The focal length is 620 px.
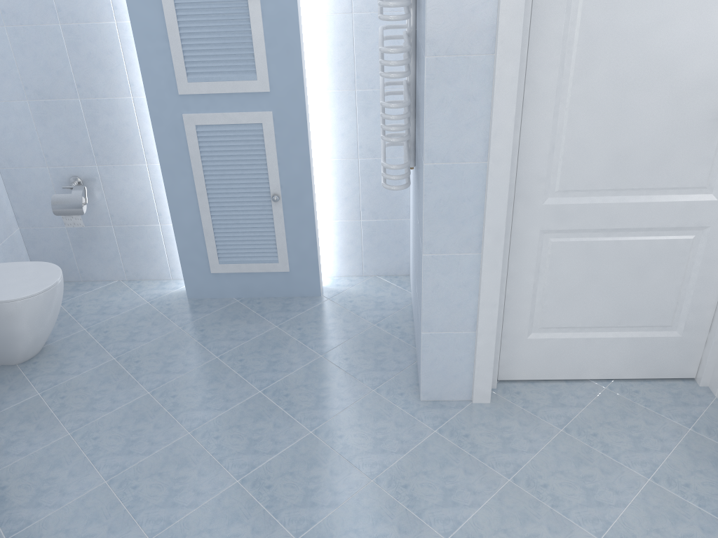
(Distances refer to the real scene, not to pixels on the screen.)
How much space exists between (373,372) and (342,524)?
30.3 inches

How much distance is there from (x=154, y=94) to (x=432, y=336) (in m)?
1.60

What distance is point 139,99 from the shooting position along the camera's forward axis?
2931 millimetres

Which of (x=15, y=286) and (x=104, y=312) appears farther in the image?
(x=104, y=312)

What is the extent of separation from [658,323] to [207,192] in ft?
6.66

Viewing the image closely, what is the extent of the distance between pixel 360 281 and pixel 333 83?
1.04m

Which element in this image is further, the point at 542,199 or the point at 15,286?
the point at 15,286

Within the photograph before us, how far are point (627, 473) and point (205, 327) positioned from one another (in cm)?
192

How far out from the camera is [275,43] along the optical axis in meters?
2.60

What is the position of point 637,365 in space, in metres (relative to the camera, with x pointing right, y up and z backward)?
(1.12, -0.39, -2.52)

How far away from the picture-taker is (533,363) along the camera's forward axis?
2528 mm

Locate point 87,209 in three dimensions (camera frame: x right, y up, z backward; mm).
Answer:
(-1406, 307, -3226)

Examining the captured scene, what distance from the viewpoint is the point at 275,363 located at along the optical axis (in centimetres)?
274

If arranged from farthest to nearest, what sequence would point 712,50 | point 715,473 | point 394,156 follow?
point 394,156 → point 715,473 → point 712,50

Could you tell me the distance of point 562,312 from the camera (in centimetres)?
241

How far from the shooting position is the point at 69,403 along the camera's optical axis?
2.56 meters

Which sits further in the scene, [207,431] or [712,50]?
[207,431]

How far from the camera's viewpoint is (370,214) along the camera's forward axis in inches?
126

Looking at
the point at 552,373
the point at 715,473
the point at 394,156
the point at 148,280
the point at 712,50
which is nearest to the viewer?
the point at 712,50

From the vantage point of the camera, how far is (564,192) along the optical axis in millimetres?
2167

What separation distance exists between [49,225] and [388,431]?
84.5 inches

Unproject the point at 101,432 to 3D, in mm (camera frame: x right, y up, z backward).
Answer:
(-999, -635, -2411)

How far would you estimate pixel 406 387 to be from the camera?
257 cm
